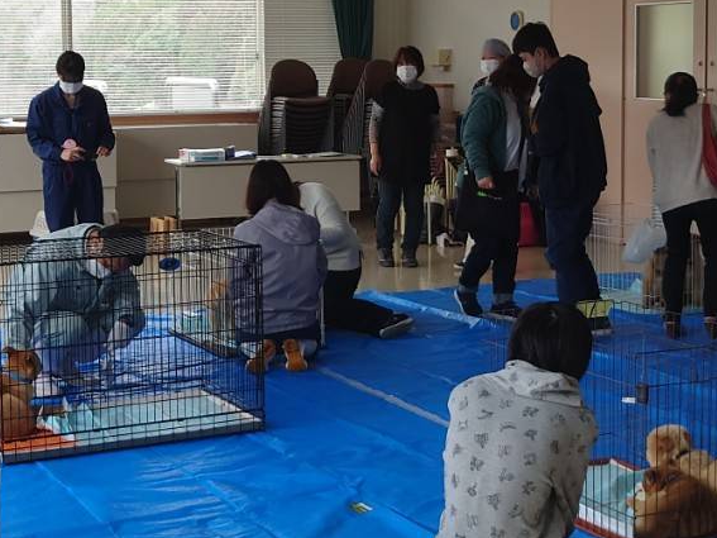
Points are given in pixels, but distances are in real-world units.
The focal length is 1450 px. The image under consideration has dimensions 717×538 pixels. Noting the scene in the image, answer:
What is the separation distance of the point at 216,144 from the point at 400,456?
7.63 m

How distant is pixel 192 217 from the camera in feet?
37.5

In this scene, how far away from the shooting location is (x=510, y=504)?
353 cm

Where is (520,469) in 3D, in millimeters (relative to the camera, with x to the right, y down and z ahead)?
(386, 475, 3507)

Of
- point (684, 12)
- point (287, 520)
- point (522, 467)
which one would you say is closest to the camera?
point (522, 467)

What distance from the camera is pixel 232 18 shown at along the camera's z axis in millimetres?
13048

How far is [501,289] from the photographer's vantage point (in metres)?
7.97

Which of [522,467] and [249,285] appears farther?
[249,285]

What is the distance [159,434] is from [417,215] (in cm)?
481

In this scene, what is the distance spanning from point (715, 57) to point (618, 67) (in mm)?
963

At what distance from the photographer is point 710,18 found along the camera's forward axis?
9596mm

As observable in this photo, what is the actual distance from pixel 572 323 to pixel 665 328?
12.7 ft

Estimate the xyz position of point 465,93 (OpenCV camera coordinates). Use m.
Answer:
(0.93, -1.52, 12.50)

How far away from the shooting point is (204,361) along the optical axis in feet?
20.4

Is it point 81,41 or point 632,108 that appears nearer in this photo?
point 632,108

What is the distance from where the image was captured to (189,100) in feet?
42.2

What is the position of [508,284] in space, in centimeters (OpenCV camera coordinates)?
(82, 8, 796)

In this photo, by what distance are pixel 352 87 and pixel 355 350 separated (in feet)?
18.5

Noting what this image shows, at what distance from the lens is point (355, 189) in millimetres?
12131

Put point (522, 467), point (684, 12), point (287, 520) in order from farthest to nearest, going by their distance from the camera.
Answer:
1. point (684, 12)
2. point (287, 520)
3. point (522, 467)

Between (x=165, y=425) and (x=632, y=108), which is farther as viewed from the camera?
(x=632, y=108)

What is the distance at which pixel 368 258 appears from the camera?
10448mm

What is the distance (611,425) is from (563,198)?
2269 millimetres
